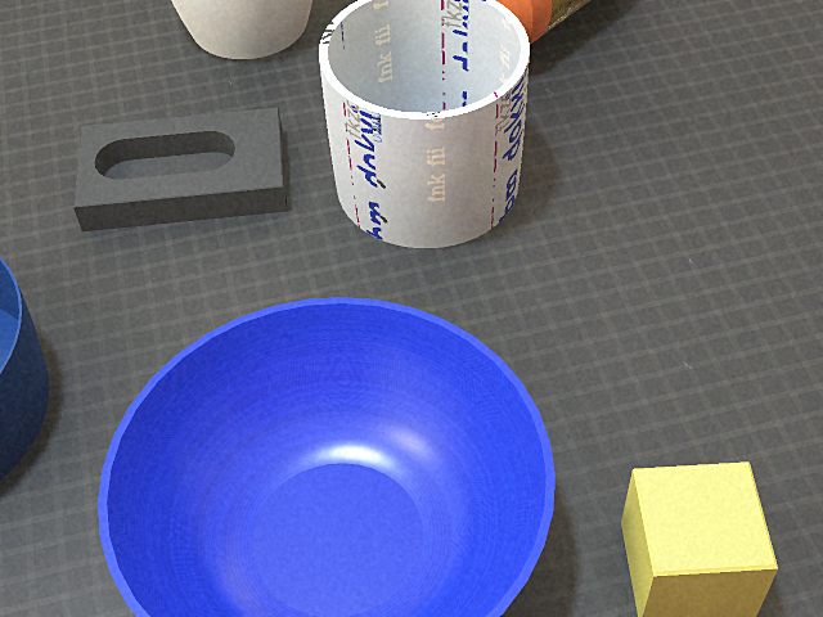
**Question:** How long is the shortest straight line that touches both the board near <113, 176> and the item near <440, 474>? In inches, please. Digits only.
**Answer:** 3.9

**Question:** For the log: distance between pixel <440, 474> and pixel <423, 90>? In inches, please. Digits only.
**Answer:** 8.0

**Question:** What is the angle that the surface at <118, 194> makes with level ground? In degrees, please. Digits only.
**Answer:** 1

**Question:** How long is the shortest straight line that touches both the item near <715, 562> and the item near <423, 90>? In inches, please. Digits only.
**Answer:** 5.9

